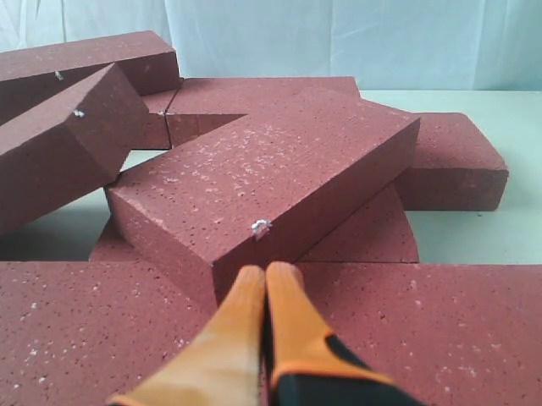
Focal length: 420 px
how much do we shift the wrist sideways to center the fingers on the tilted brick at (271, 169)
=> I'd say 0.4 cm to the right.
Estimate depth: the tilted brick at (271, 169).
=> 29.7 cm, roughly.
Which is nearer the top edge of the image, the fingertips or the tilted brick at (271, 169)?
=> The tilted brick at (271, 169) is nearer the top of the image than the fingertips.
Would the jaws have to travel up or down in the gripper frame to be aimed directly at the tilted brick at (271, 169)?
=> It's down in the gripper's frame.
